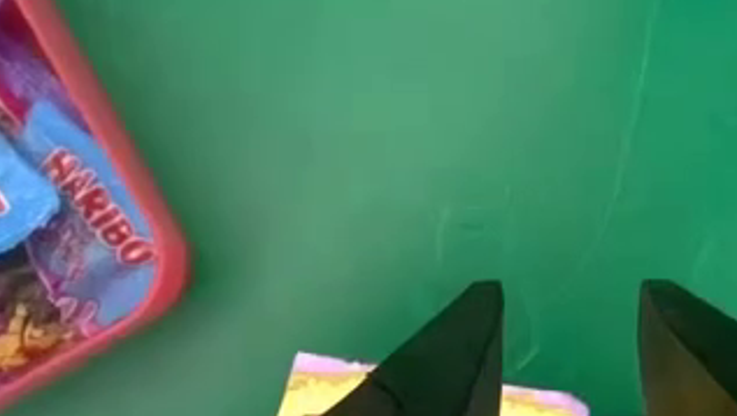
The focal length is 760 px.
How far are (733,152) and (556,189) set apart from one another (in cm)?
6.9

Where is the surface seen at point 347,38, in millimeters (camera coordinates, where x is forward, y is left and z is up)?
(274, 7, 62)

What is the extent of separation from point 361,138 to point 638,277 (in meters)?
0.11

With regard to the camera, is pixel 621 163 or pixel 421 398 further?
pixel 621 163

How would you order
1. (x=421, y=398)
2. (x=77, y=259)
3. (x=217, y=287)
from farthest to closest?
(x=217, y=287)
(x=77, y=259)
(x=421, y=398)

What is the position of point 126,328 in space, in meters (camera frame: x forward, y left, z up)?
(0.196, 0.059, -0.030)

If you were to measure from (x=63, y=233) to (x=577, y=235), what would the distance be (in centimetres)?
16.8

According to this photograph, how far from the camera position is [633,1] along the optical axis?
272mm

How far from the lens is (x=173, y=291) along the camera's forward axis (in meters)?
0.23

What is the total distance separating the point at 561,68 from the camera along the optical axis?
0.27 metres

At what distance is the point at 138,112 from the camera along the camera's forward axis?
27.3cm

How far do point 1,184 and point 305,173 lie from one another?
0.09 metres

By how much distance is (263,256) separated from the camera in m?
0.27

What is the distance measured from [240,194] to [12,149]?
0.07 metres

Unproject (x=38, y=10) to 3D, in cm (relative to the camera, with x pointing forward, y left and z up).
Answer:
(22.9, 9.4, 5.7)

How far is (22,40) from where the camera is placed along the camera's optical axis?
26.7cm

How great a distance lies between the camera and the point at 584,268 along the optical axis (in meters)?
0.26

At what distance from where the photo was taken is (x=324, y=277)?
26.5 cm

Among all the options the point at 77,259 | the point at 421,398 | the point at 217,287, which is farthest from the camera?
the point at 217,287

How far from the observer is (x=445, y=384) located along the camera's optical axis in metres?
0.07

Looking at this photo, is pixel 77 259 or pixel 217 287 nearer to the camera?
pixel 77 259

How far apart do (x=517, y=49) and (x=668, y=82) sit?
0.06 meters
